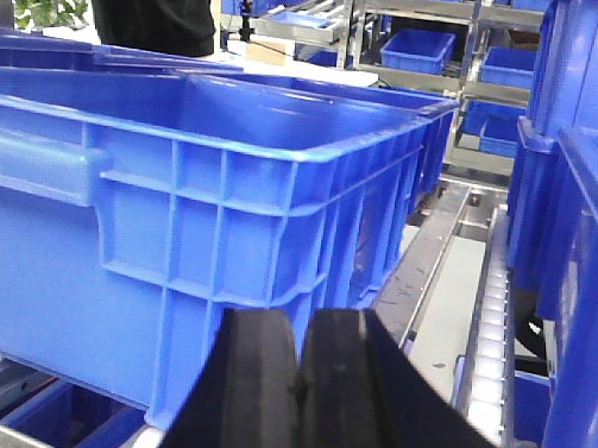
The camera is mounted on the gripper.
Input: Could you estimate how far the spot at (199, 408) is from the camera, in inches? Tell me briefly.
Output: The spot at (199, 408) sits about 3.3 inches away.
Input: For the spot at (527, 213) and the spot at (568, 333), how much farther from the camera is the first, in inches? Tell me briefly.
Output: The spot at (527, 213) sits 12.3 inches further back.
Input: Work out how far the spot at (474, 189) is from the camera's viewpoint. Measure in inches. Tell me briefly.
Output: I'd estimate 43.5 inches.
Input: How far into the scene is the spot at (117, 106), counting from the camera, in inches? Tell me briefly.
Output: Maybe 23.3 inches.
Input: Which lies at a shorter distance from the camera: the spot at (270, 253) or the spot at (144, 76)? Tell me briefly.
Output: the spot at (270, 253)
